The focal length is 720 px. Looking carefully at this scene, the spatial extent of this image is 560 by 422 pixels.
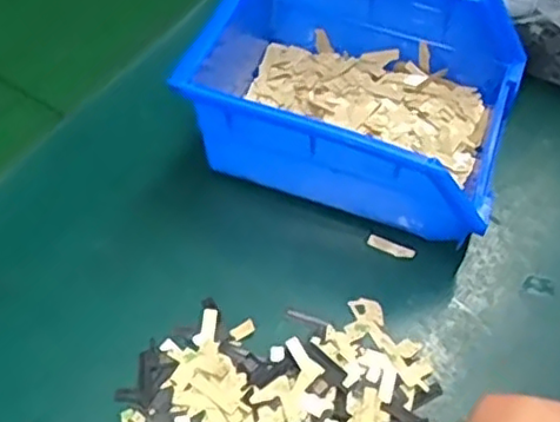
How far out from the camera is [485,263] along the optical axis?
330 mm

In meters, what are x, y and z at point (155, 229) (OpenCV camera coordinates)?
(-0.057, 0.008, 0.339)

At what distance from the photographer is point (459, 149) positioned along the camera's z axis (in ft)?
1.129

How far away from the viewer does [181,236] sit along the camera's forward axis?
13.28 inches

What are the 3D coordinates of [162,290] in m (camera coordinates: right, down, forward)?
(-0.051, 0.034, 0.323)

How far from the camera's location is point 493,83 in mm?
359

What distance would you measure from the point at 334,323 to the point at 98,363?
98 millimetres

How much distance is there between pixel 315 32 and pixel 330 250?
119 millimetres

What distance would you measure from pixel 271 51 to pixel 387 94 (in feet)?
0.236

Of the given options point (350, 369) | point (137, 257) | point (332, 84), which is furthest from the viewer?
point (332, 84)

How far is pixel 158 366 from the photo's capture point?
0.993ft

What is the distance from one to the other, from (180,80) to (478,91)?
16.0 centimetres

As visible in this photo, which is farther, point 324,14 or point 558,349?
point 324,14

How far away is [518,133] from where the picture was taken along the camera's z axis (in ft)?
1.200

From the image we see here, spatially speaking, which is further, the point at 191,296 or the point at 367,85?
the point at 367,85

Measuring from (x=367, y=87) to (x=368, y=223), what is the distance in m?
0.073

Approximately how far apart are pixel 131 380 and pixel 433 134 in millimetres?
177

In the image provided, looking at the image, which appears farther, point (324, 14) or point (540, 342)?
point (324, 14)

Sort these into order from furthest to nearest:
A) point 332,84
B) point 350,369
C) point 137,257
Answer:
point 332,84, point 137,257, point 350,369

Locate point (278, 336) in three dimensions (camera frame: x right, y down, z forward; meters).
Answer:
(0.000, 0.053, 0.309)

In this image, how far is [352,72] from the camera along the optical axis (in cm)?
36.7

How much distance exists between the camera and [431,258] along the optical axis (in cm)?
32.8

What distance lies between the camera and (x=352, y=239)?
1.101 ft
